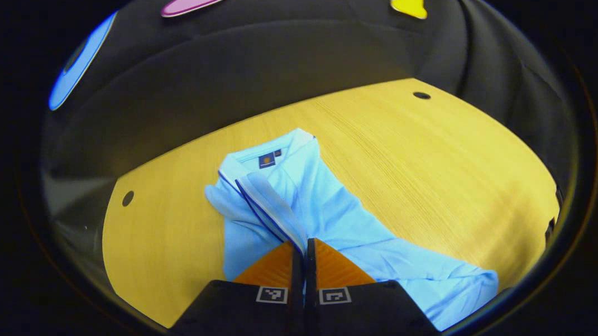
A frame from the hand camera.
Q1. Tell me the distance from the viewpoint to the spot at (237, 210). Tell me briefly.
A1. I'd estimate 21.5 cm.

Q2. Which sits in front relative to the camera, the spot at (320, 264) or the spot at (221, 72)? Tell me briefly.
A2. Pretty sure it's the spot at (320, 264).

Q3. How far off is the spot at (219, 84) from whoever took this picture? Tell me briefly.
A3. Estimated at 29.7 cm.

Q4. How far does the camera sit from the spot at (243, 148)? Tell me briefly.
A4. 32.9 cm from the camera.

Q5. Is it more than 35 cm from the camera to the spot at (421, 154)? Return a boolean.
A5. False

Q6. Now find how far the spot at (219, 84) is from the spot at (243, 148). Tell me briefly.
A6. Roughly 16.2 cm.

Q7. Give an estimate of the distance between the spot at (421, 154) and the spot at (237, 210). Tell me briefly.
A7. They're about 27.6 cm apart.

